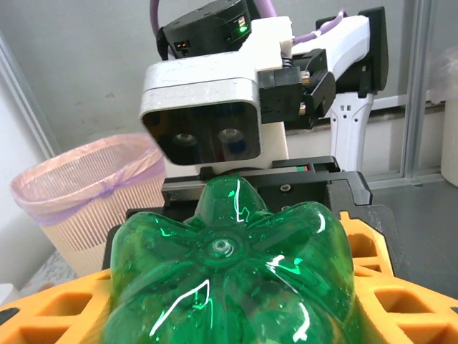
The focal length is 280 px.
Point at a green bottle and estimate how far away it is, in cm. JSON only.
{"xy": [245, 274], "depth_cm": 5.6}
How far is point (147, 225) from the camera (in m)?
0.068
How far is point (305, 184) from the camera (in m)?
0.139
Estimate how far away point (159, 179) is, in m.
0.520
